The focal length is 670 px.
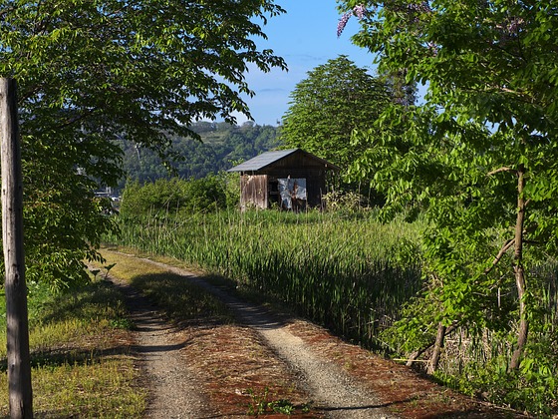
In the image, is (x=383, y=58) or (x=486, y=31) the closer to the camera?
(x=486, y=31)

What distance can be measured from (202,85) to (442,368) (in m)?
7.33

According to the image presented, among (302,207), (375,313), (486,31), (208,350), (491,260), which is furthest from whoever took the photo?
(302,207)

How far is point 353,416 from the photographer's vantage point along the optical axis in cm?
867

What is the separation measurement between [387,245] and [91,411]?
11.2 m

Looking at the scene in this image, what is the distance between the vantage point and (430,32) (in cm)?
826

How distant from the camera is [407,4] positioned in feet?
33.9

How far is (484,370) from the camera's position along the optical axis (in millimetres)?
10244

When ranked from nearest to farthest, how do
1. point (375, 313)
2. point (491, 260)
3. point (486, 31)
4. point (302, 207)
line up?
point (486, 31) → point (491, 260) → point (375, 313) → point (302, 207)

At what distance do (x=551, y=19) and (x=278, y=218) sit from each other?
24.2 metres

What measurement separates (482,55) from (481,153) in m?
1.35

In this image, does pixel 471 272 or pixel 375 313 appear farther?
pixel 375 313

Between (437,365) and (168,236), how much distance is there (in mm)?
16961

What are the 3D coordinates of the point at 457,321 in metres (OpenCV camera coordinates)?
(2.95, 1.85, 10.94)

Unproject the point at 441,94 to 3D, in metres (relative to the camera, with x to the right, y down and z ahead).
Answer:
(2.21, -1.56, 9.02)

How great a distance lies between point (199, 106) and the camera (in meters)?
15.4

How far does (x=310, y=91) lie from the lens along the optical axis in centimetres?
4912

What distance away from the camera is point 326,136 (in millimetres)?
47530

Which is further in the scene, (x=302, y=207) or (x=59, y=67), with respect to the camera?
(x=302, y=207)

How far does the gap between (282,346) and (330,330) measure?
9.25ft

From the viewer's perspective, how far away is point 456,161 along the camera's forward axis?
9.87 metres

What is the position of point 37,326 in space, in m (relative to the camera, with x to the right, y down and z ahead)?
(-5.14, 2.49, 14.35)

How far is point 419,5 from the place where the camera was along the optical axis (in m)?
12.2
